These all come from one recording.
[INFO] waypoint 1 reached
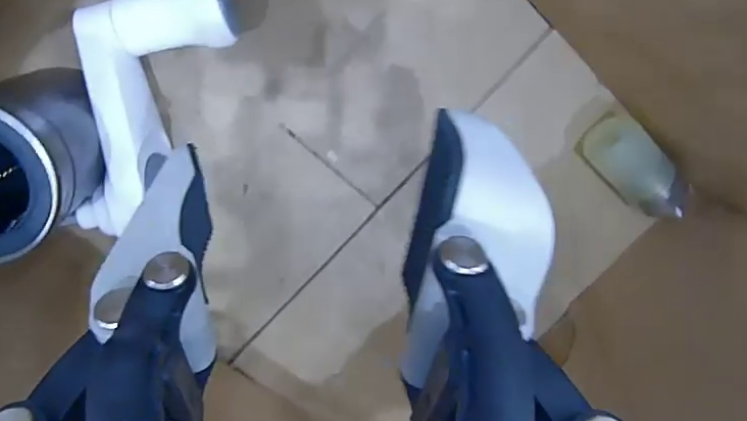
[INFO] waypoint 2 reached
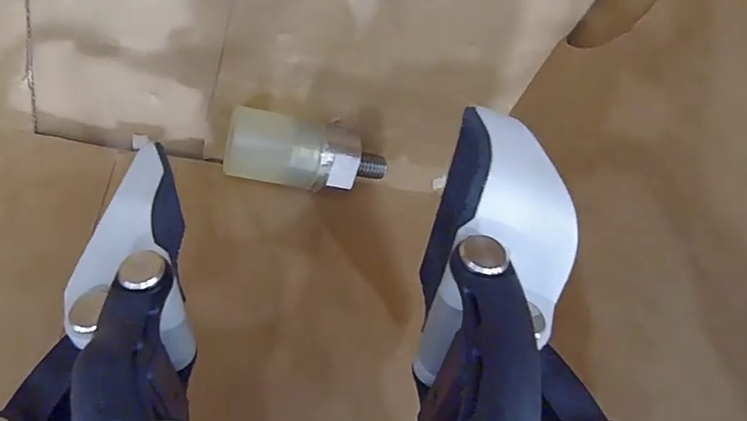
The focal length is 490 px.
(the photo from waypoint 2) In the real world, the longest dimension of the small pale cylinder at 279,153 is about 2.4 in.
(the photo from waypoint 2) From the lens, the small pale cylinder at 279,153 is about 6.8 in away.
